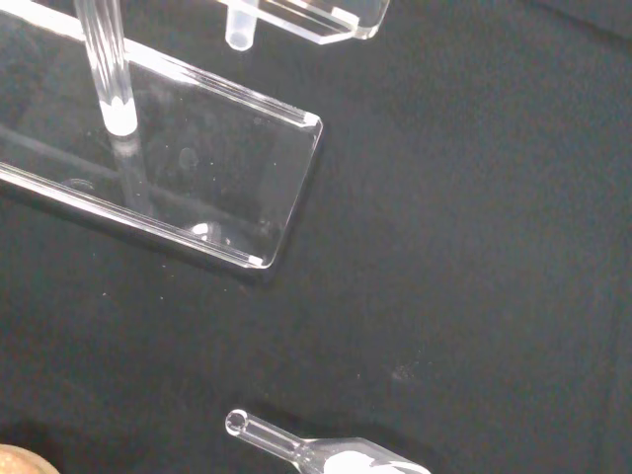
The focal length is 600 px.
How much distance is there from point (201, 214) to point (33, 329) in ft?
0.315

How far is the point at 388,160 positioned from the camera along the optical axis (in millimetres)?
352

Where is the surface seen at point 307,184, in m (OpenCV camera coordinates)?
(-0.006, -0.030, 0.336)

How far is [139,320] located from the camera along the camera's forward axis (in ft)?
0.965

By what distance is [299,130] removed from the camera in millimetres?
344

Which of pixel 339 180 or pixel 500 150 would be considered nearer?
pixel 339 180

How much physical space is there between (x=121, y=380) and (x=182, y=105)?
0.150m

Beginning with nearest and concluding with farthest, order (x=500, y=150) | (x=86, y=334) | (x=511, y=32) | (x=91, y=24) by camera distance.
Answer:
(x=91, y=24)
(x=86, y=334)
(x=500, y=150)
(x=511, y=32)

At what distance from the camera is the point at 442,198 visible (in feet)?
1.154

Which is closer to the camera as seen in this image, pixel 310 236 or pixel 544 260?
pixel 310 236

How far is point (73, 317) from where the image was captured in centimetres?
28.8

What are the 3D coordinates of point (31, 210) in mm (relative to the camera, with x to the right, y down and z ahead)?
(-142, -13, 300)

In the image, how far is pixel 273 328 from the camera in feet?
1.006

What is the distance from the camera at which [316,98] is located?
0.355m

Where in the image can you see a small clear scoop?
(337, 460)

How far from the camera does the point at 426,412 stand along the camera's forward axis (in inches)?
12.20

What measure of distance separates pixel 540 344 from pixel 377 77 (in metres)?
0.182

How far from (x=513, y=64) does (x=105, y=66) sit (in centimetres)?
25.7
